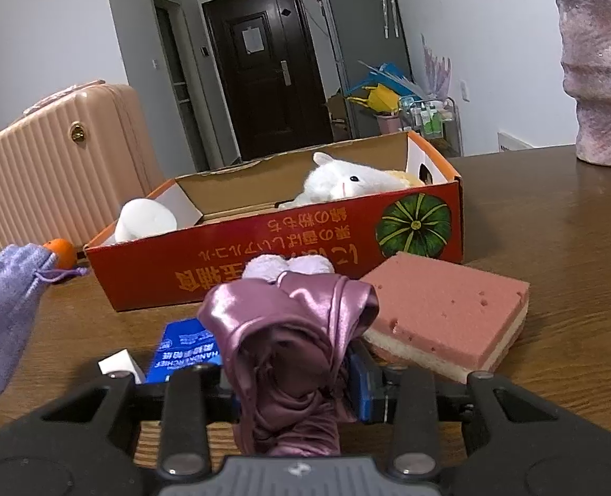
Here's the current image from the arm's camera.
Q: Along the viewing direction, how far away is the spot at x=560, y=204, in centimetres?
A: 35.1 cm
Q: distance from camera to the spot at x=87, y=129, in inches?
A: 17.8 in
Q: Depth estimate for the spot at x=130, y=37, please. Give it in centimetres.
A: 245.8 cm
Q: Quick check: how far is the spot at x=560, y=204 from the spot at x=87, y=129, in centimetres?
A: 57.9 cm
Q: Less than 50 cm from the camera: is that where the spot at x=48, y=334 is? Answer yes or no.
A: yes
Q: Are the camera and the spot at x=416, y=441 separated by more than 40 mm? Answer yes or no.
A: yes
